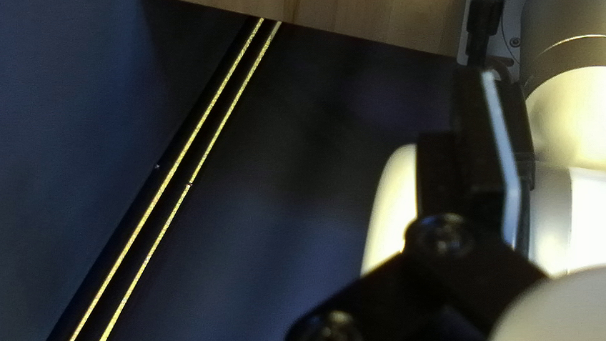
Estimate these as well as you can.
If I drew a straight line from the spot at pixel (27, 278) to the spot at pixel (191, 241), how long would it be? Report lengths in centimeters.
Roughly 20.3 cm
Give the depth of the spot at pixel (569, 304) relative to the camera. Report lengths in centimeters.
Roughly 7.4 cm
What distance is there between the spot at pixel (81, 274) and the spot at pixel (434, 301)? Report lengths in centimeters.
Roughly 65.4 cm
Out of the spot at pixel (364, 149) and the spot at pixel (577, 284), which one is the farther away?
The spot at pixel (364, 149)
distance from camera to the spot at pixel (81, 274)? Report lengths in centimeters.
Roughly 71.3 cm
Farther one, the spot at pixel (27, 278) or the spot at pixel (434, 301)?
The spot at pixel (27, 278)
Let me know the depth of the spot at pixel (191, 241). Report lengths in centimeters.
Roughly 79.2 cm
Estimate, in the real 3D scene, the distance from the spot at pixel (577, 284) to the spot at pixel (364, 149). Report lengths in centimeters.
Roughly 82.8 cm
